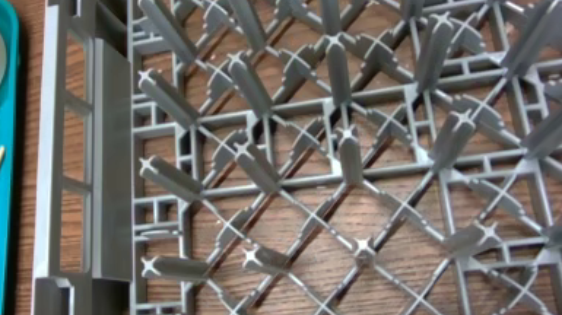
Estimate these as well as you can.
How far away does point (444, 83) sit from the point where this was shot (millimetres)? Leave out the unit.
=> 312
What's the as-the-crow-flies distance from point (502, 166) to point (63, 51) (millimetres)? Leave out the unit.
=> 272
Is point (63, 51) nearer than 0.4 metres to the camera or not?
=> yes
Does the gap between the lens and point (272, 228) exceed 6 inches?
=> yes
